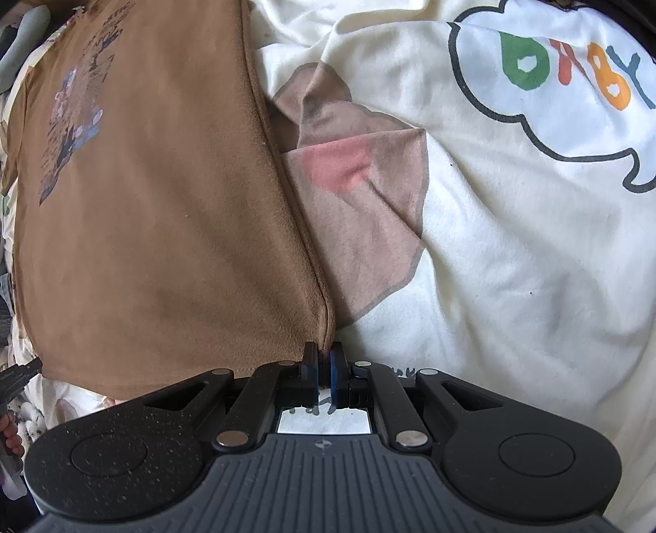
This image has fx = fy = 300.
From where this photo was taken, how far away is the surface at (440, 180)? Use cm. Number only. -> 12.8
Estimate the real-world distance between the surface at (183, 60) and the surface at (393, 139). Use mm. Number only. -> 177
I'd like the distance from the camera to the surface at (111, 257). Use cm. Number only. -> 18.8
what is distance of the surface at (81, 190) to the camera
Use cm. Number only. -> 19.8
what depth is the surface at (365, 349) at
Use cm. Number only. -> 15.8
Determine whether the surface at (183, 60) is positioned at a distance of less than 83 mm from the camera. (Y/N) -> N
